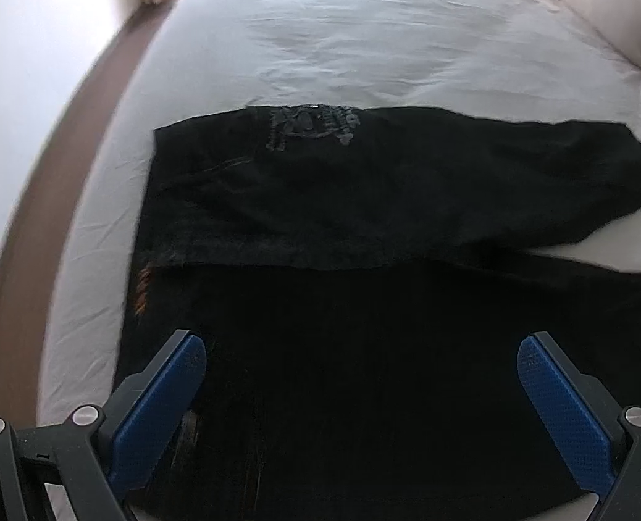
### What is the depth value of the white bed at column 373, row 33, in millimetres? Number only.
587

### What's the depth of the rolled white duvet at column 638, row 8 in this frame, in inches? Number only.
22.4

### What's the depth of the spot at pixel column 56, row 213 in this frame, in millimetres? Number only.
1150

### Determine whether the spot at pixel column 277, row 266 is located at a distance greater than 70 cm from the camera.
No

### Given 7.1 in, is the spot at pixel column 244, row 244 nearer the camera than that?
No

